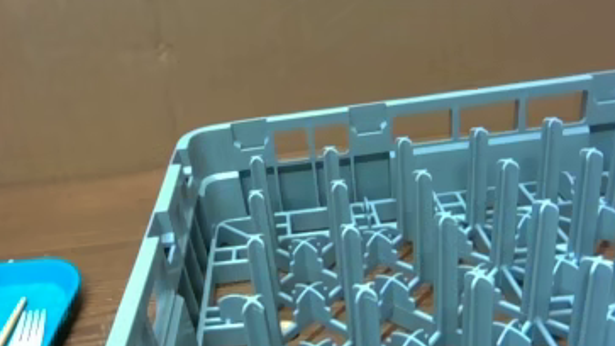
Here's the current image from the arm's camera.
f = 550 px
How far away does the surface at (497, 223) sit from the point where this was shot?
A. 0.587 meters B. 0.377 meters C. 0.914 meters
B
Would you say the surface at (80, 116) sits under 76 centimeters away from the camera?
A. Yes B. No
A
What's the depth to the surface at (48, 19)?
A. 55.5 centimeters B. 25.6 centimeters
A
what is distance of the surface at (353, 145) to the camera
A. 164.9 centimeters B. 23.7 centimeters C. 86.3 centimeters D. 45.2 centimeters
D
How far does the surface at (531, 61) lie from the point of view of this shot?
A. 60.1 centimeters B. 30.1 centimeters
A
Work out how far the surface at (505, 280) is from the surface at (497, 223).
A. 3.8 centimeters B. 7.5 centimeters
A
